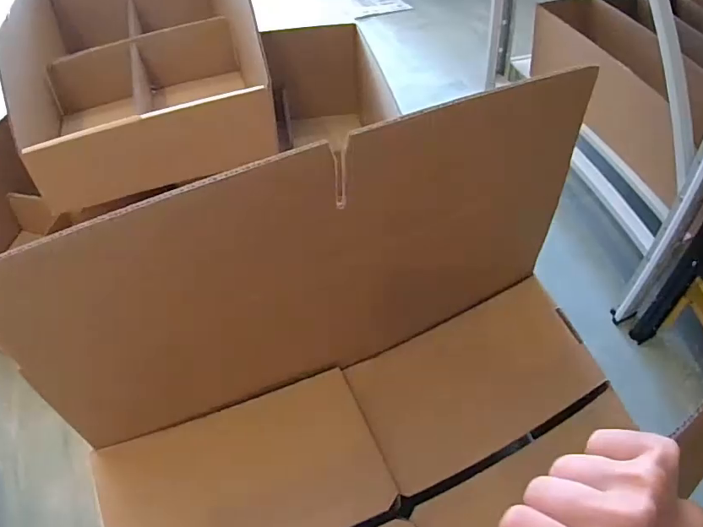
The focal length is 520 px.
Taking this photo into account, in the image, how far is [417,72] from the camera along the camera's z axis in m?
1.24

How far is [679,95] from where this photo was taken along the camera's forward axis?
567 mm

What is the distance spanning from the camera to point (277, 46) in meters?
1.02

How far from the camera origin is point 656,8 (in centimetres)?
53.2

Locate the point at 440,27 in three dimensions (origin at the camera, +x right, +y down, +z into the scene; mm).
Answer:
(302, -690, 1435)

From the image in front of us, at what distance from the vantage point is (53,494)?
1.886 feet

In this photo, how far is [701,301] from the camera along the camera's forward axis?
693 mm

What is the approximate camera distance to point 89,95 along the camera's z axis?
2.443ft

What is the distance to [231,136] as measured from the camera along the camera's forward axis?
58.4 centimetres

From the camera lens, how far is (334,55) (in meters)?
0.97
